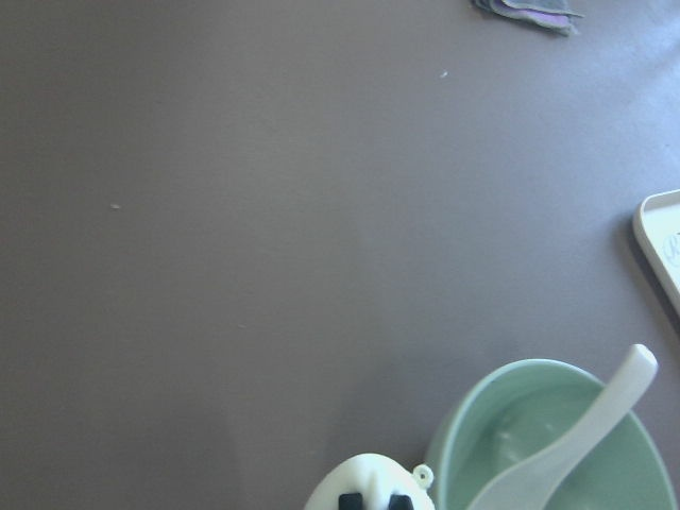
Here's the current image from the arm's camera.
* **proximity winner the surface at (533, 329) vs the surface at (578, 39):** surface at (533, 329)
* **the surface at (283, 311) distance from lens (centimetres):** 26.9
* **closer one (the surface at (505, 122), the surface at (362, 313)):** surface at (362, 313)
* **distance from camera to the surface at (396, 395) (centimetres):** 27.4
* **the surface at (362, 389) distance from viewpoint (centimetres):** 26.8
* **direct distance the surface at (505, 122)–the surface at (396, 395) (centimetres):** 26.1
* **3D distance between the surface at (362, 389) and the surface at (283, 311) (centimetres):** 6.0
